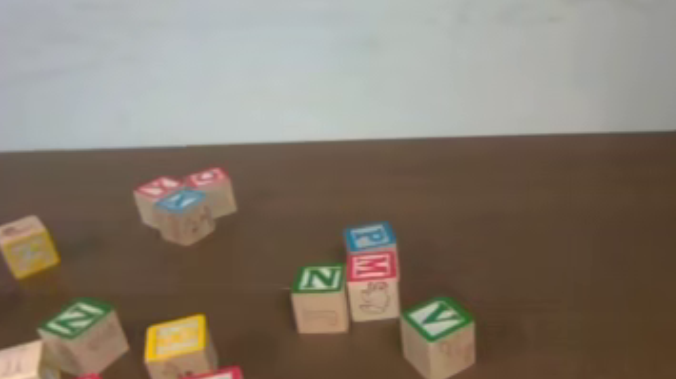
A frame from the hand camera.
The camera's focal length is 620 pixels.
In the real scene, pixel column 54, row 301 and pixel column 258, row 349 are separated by 16.4 centimetres, point to point.
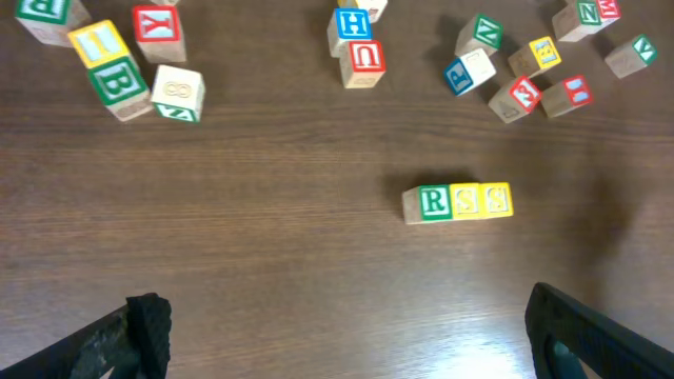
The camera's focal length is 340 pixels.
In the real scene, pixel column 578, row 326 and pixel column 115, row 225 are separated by 28.3 centimetres, point to point.
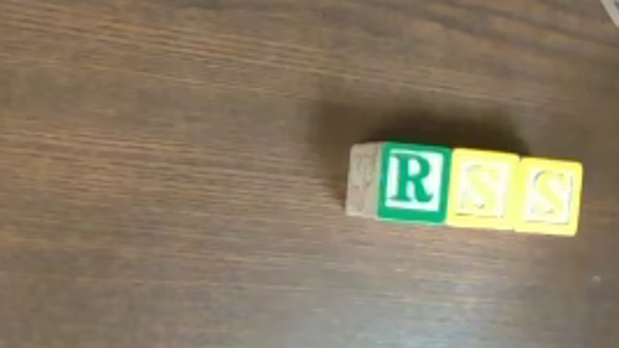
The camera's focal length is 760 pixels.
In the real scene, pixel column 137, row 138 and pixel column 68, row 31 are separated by 4.8 centimetres, point to point.
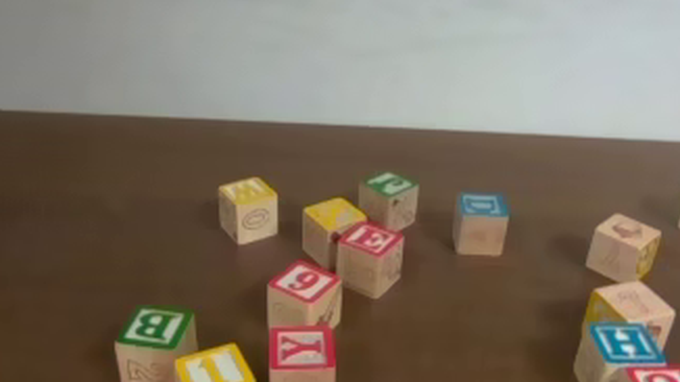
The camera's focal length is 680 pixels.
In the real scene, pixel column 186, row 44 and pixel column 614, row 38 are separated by 36.8 centimetres, point to point.
